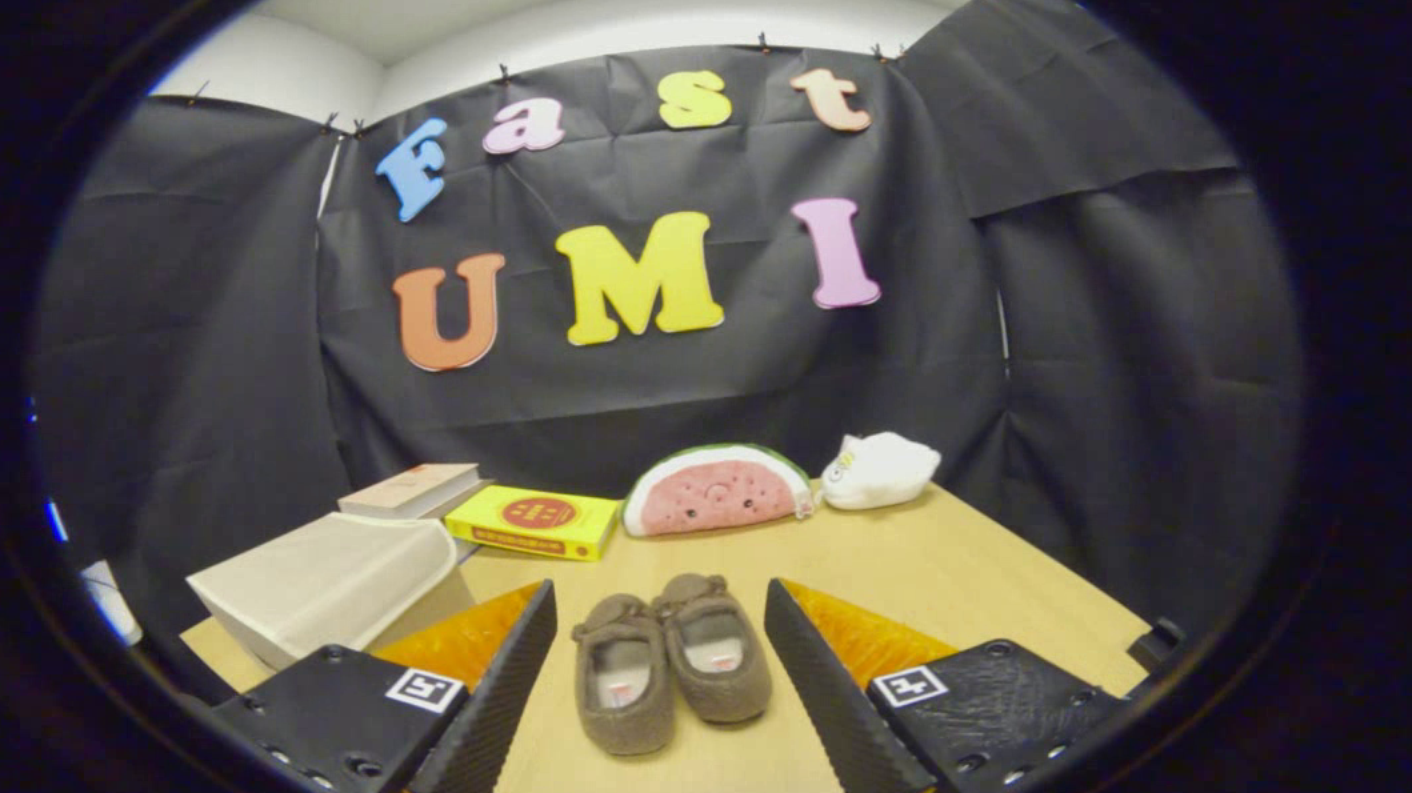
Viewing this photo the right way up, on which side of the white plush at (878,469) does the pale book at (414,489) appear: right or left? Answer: left
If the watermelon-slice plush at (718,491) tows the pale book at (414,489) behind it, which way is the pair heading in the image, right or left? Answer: right
